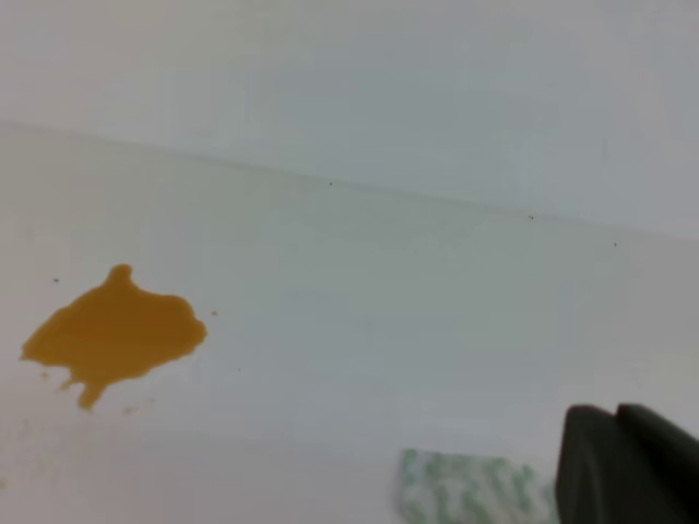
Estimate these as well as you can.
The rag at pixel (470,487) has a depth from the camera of 0.34 m.
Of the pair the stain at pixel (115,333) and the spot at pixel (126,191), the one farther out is the spot at pixel (126,191).
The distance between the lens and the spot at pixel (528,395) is 0.40 m.
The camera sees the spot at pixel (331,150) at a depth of 0.61 m.
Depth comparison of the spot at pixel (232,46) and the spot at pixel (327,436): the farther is the spot at pixel (232,46).
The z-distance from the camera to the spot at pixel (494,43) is 0.53 m.
